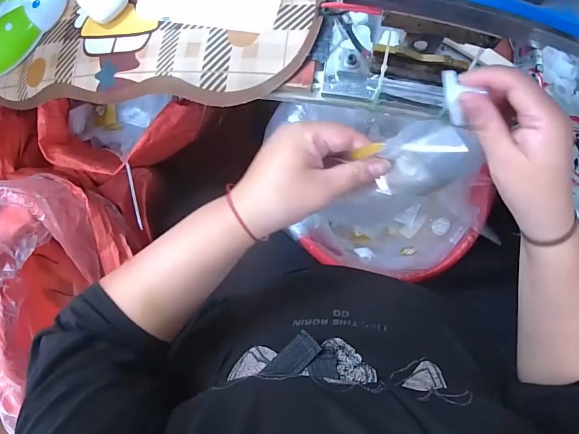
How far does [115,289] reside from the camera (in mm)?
325

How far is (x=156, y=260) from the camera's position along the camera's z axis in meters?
0.321

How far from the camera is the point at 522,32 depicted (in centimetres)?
26.1

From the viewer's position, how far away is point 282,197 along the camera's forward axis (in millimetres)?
302

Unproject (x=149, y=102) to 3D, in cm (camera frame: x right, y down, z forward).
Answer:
(-22.5, -18.8, 60.1)

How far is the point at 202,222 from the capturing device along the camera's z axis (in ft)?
1.064

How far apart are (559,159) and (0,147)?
84.5 cm

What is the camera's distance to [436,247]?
2.057 feet

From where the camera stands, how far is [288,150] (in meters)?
0.308

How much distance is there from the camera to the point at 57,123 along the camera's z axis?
0.569m

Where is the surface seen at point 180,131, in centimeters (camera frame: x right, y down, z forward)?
(-16.6, -13.2, 58.8)

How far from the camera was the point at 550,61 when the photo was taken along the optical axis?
37.4 centimetres

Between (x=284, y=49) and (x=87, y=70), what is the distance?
0.833ft

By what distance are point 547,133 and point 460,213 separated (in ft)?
1.225

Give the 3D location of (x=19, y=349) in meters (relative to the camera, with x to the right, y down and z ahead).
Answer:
(-0.360, 0.162, 0.418)
